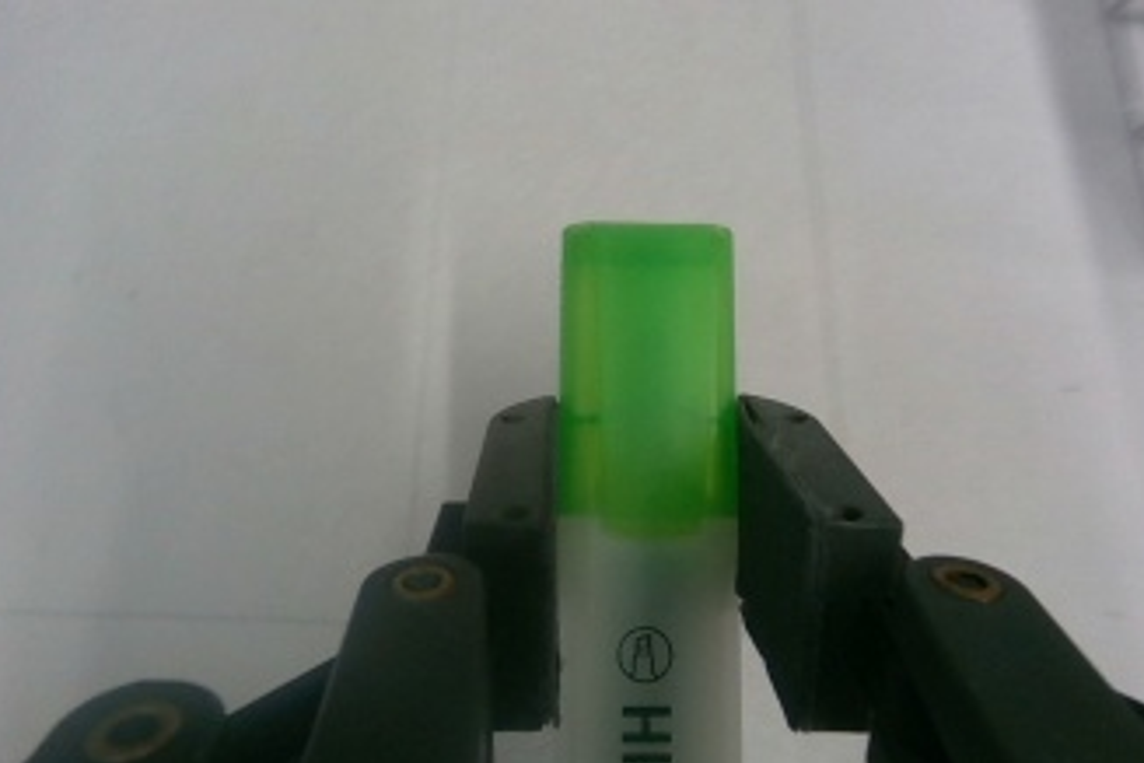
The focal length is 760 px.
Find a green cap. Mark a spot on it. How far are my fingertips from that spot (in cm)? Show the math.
Where the fingertips would meet: at (639, 463), depth ≈ 11.2 cm
Green cap: at (648, 285), depth ≈ 9.7 cm
Forward = object depth − fingertip depth = 9.7 − 11.2 = -1.5 cm
Right of the fingertips ≈ 0.0 cm
Down from the fingertips ≈ -2.4 cm
Total distance = √(forward² + right² + down²) = √((-1.5)² + 0.0² + (-2.4)²) = 2.8 cm
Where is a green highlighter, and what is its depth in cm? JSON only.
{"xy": [648, 638], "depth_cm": 9.0}
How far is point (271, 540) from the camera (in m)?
0.152
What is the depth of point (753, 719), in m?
0.154
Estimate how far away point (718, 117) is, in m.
0.194
